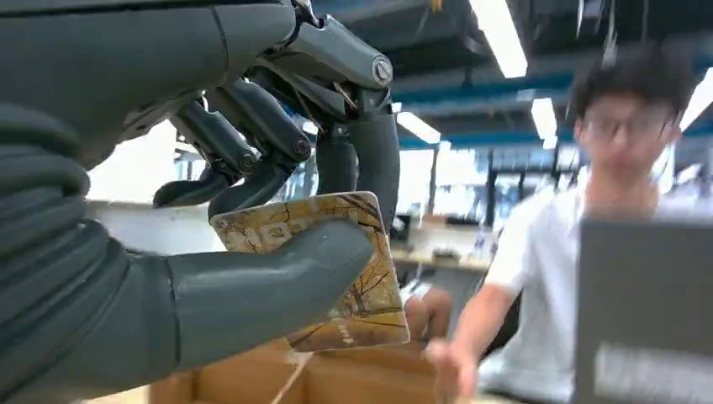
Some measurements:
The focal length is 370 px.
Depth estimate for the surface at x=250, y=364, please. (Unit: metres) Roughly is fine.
0.30 m, roughly.
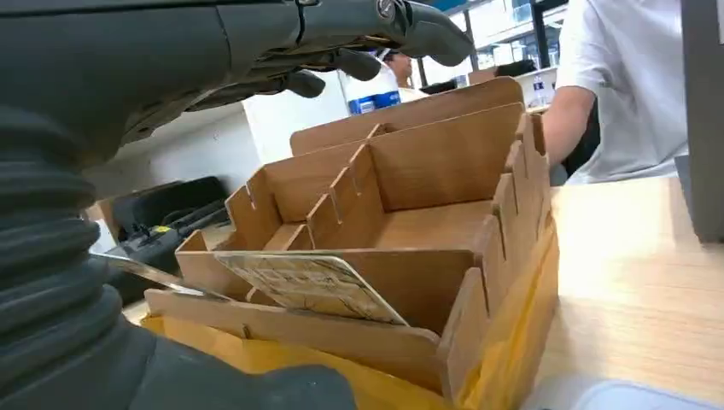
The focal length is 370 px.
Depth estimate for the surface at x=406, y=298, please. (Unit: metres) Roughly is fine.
0.14 m, roughly.
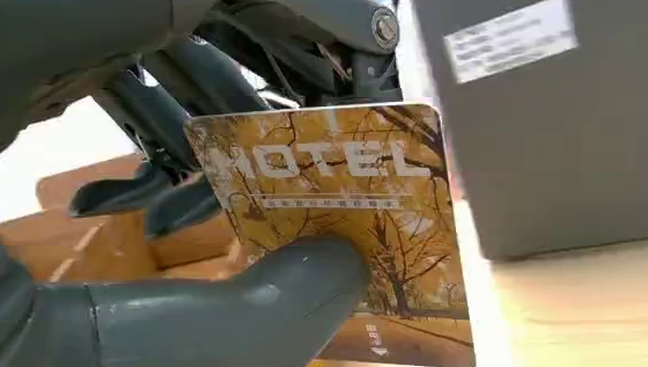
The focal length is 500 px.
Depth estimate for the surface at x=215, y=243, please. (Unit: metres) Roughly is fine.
0.28 m, roughly.
